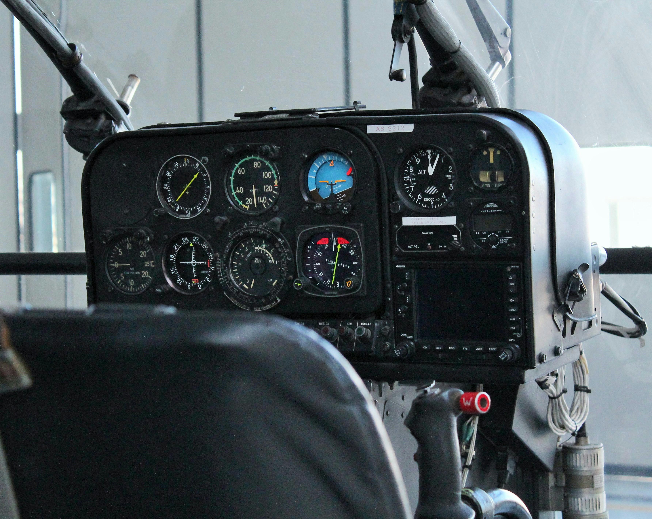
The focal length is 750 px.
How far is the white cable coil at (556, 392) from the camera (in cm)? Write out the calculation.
Opposite edges: (581, 344), (558, 435)
Real size ≈ 27.0 cm
Size in pixels = √((581 - 558)² + (435 - 344)²) = 94 px
Depth = focal length × real size / size in pixels = 750 × 27.0 / 94 = 215.4 cm
